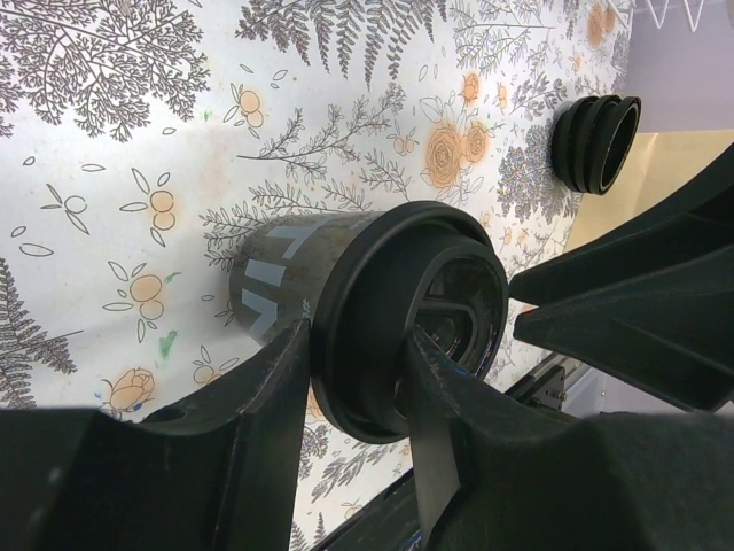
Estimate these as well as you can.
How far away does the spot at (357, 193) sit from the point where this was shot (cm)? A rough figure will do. Estimated at 26 cm.
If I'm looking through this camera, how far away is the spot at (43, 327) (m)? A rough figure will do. 0.16 m.
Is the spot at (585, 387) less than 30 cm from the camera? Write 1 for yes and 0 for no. 0
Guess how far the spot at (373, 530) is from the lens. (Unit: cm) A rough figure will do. Its depth is about 34 cm.
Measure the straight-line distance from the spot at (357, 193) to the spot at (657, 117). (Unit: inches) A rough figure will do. Just about 19 in.
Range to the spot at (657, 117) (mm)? Depth: 551 mm.
